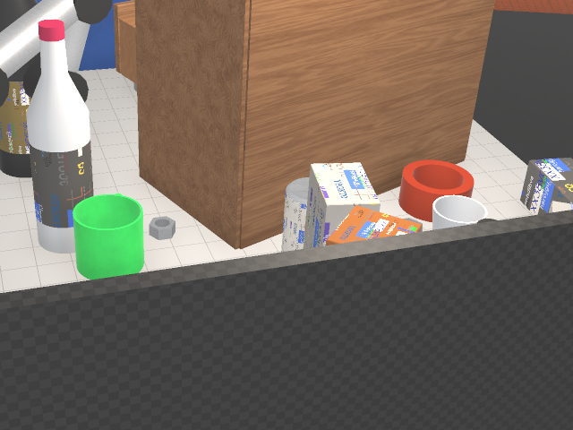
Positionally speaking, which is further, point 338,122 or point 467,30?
point 467,30

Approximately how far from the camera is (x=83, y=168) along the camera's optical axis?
1.129 meters

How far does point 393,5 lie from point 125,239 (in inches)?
18.50

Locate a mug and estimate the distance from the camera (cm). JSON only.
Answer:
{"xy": [108, 244], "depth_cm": 109.7}

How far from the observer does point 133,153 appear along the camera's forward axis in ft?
4.674

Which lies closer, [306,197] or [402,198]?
[306,197]

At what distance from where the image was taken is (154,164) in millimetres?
1315

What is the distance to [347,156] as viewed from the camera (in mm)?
1272

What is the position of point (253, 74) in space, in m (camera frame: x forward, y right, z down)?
(1.084, -0.040, -0.170)

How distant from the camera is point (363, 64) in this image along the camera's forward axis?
120.6cm

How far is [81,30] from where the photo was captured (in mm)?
1211

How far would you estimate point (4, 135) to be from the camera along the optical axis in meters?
1.306

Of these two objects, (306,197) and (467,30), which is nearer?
(306,197)

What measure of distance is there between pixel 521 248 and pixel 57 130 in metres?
0.580

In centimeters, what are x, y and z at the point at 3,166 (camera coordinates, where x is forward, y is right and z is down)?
(133.9, -42.5, -7.3)

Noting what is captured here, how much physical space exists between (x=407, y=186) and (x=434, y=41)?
212mm

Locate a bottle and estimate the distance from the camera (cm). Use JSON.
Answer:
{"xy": [57, 143], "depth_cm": 109.1}

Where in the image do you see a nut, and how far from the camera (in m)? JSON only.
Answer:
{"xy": [162, 227], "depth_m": 1.212}

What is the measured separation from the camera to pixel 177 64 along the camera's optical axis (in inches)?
46.58

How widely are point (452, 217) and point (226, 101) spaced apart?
13.80 inches
